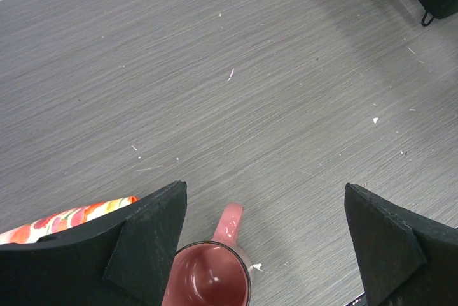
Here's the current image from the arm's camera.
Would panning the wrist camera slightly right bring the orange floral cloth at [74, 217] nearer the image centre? No
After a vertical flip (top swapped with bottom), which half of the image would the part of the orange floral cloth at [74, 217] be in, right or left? Left
